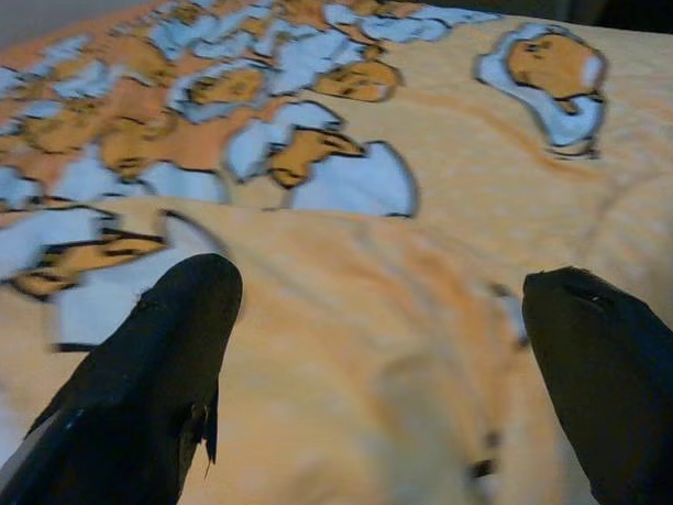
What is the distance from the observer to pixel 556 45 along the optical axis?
0.53m

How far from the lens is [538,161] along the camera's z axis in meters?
0.40

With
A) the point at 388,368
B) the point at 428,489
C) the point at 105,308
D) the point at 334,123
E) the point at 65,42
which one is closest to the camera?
the point at 428,489

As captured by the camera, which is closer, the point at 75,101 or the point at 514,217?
the point at 514,217

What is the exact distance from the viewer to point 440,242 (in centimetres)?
30.4

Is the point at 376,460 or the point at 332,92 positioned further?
the point at 332,92

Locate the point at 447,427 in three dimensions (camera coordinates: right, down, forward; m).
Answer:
(0.056, 0.088, 0.227)

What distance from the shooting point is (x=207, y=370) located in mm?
84

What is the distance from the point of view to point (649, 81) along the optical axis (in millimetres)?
456

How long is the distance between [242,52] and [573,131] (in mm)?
537

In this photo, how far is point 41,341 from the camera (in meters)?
0.29

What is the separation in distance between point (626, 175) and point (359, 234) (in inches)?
9.48

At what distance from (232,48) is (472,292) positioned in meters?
0.67

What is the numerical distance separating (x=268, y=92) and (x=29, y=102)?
467 millimetres

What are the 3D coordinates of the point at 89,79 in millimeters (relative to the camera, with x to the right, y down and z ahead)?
(-430, -301, 793)

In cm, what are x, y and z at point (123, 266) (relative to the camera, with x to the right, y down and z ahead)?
(-15.5, 1.1, 33.4)

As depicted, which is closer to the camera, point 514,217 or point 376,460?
point 376,460

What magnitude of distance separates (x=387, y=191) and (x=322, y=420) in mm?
233

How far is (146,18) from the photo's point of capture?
3.380 ft

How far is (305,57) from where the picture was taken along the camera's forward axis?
65.5cm

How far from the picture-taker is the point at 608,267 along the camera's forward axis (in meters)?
0.32

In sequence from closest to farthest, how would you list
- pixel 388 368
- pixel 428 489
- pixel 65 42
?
pixel 428 489 → pixel 388 368 → pixel 65 42

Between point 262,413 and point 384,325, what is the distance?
0.08m
